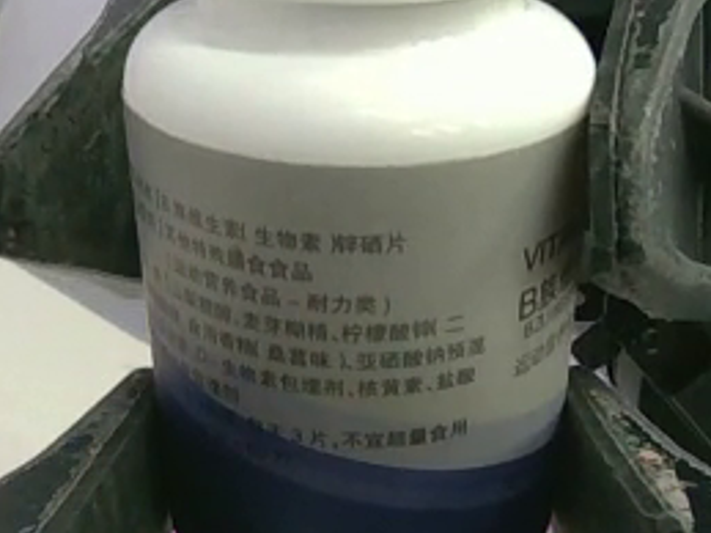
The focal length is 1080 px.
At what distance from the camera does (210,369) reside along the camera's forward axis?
4.37 inches

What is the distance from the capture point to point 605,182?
3.95 inches

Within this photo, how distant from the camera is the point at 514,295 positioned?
106 mm

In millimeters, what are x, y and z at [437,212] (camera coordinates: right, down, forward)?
(8, -5, 98)

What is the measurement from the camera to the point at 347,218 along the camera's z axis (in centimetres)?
9.7

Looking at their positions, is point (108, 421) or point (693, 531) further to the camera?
point (108, 421)

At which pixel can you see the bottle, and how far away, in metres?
[358,226], 0.097 metres

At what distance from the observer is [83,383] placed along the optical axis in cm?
73.5

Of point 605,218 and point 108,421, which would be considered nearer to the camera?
point 605,218

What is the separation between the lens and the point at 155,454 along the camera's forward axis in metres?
0.123

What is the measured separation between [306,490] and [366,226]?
3.1 cm

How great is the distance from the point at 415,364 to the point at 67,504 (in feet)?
0.114

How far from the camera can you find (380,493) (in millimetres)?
110

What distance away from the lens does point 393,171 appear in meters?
0.095

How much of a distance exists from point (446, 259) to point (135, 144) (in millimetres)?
34

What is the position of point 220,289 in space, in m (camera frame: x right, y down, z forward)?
(-0.013, 0.002, 0.105)

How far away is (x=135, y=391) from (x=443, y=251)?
5.0 centimetres
